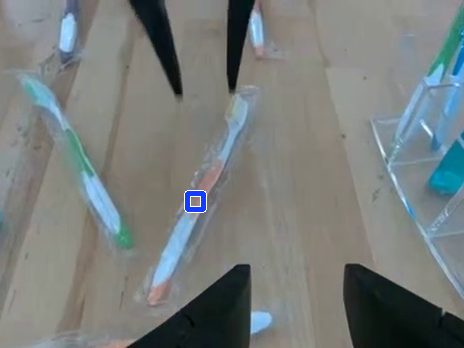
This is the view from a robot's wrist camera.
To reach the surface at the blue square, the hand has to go left.
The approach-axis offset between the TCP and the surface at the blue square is 16.4 centimeters.
